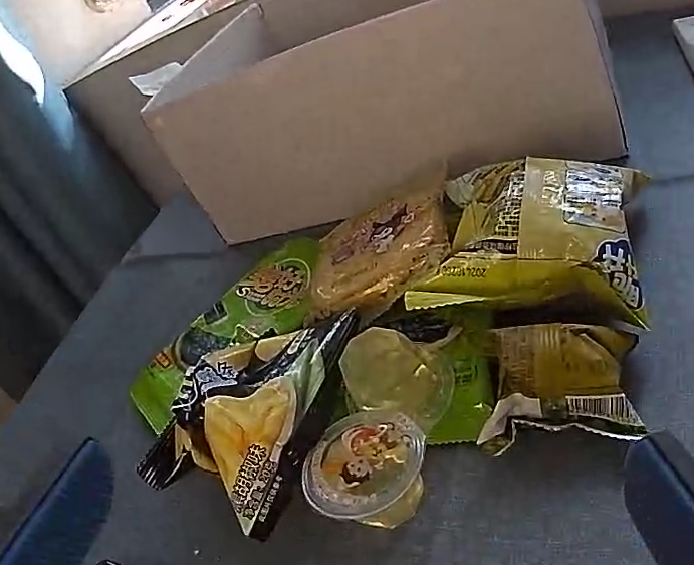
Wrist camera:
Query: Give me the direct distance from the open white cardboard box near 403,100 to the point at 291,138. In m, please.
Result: 0.075 m
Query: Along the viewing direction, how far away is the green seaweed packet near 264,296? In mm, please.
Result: 356 mm
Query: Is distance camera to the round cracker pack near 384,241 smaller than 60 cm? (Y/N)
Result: Y
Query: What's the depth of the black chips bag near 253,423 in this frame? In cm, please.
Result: 22.6 cm
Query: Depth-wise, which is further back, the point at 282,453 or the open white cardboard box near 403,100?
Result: The open white cardboard box near 403,100
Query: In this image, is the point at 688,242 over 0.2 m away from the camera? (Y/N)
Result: Y
